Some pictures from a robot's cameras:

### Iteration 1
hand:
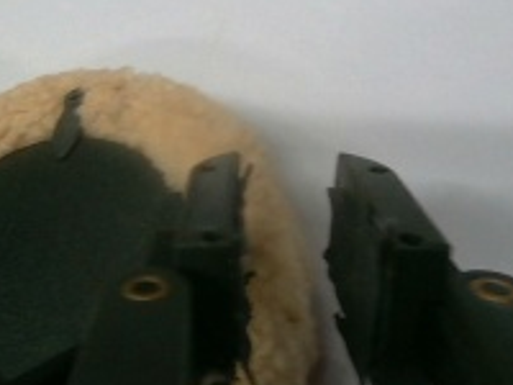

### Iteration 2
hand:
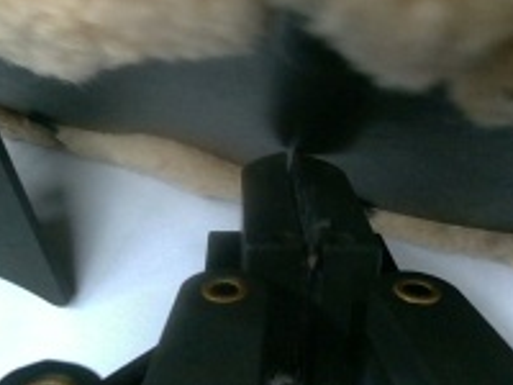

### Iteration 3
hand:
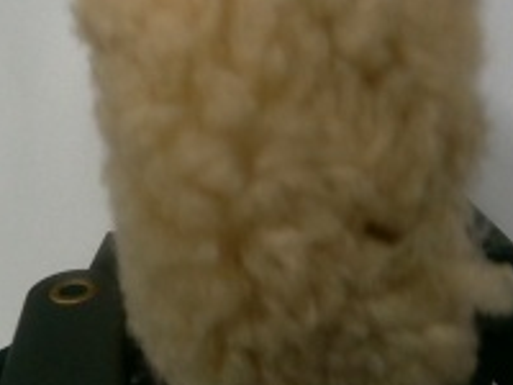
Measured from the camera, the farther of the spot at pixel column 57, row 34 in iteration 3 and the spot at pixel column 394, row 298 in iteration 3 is the spot at pixel column 57, row 34 in iteration 3.
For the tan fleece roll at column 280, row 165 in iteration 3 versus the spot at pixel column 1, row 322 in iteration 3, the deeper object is the spot at pixel column 1, row 322 in iteration 3.
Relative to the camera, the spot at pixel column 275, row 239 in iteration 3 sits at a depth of 6.0 cm.
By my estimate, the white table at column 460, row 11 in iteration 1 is 16.1 cm from the camera.
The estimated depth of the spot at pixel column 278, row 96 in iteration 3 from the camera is 5.9 cm.
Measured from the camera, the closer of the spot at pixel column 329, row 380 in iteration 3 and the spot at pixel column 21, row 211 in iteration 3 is the spot at pixel column 329, row 380 in iteration 3.
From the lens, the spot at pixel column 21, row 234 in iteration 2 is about 12.7 cm away.
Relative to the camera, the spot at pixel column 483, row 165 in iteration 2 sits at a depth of 8.0 cm.
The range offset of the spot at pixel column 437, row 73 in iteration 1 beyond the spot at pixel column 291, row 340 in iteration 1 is 5.9 cm.
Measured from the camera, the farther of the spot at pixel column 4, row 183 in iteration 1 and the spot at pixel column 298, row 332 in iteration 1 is the spot at pixel column 4, row 183 in iteration 1.
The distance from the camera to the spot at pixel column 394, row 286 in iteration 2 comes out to 7.5 cm.
